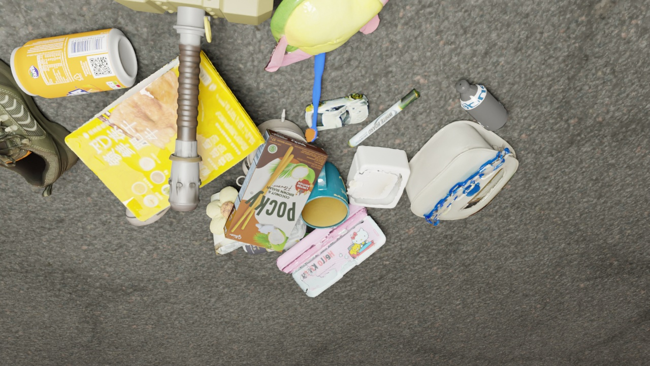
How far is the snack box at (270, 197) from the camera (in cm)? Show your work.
Edges: (299, 140), (252, 244)
Physical span ~ 18.5 cm
Span in pixels = sqrt((299 - 252)**2 + (244 - 140)**2) = 114 px
Focal length ~ 470 px
Depth = focal length * physical span / span in pixels = 470 * 18.5 / 114 = 76.3 cm
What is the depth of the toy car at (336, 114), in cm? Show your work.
Edges: (305, 120), (368, 105)
Physical span ~ 10.4 cm
Span in pixels = sqrt((368 - 305)**2 + (120 - 105)**2) = 65 px
Depth = focal length * physical span / span in pixels = 470 * 10.4 / 65 = 75.2 cm
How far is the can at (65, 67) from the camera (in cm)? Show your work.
Edges: (12, 74), (136, 56)
Physical span ~ 17.1 cm
Span in pixels = sqrt((136 - 12)**2 + (74 - 56)**2) = 125 px
Depth = focal length * physical span / span in pixels = 470 * 17.1 / 125 = 64.3 cm
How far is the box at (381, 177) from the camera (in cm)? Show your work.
Edges: (347, 176), (409, 176)
Physical span ~ 11.1 cm
Span in pixels = 409 - 347 = 62 px
Depth = focal length * physical span / span in pixels = 470 * 11.1 / 62 = 84.1 cm
